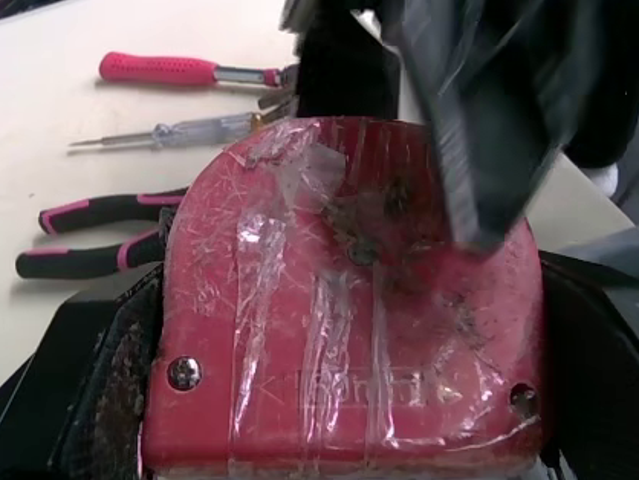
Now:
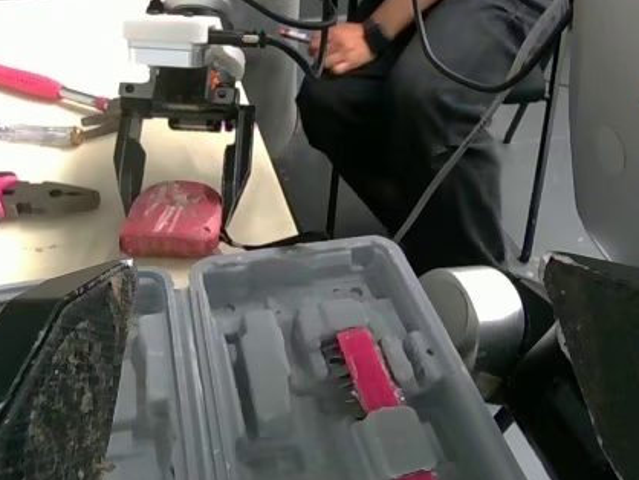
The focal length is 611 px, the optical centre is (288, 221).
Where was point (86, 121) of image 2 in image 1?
[263, 102]
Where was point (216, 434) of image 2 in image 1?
out of view
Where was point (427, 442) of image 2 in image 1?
out of view
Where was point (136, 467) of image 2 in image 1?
out of view
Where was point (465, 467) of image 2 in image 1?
out of view
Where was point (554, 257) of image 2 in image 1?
on the gripper
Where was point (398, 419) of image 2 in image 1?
out of view
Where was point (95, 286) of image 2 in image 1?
on the gripper
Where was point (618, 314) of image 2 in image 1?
on the gripper
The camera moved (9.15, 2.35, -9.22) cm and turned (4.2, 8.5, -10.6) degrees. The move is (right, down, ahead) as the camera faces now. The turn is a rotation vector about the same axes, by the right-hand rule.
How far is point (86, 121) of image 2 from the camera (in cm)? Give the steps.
In image 1: (263, 102)
Lens distortion: small
With the camera's turn undone = (263, 102) rotated by (-4.2, -8.5, 10.6) degrees = (191, 135)
Parallax in x = 191 - 86 = 105 px
Pixels from centre = 191 - 288 = -97 px
Depth = (focal length × move right - pixels from centre × move ahead) / parallax = (611 × 9.15 - (-97) × (-9.22)) / 105 = (5590.65 - 894.34) / 105 = 4696.31 / 105 = 44.7 cm
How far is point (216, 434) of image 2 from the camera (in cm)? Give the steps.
In image 1: out of view, so can't triangulate
Estimated depth ≈ 24.8 cm
